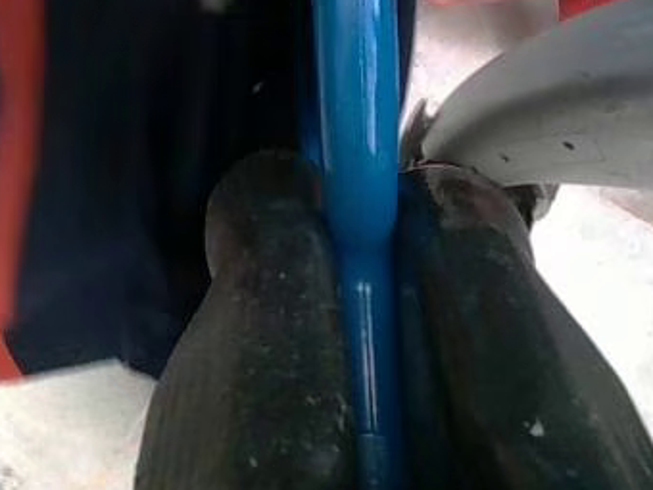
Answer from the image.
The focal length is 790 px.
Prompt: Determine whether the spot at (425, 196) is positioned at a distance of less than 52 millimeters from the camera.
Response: no

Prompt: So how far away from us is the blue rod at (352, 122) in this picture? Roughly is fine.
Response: 79 millimeters

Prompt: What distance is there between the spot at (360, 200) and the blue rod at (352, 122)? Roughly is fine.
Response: 8 millimeters

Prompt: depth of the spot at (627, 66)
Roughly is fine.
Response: 342 millimeters

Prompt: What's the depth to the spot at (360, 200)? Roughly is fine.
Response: 80 millimeters

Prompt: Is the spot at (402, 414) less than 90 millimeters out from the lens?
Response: yes

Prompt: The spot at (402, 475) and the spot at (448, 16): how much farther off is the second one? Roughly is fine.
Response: 825 millimeters

